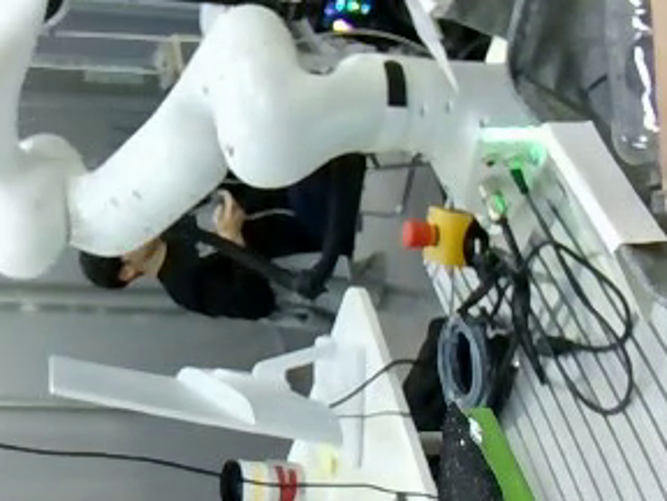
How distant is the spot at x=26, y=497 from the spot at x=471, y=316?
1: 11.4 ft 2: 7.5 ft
2
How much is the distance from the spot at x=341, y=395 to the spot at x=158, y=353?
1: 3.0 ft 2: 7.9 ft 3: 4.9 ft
2
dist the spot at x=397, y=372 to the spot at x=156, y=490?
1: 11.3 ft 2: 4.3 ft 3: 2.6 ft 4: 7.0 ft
4
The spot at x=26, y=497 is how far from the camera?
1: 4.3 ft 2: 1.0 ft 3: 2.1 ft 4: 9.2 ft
4
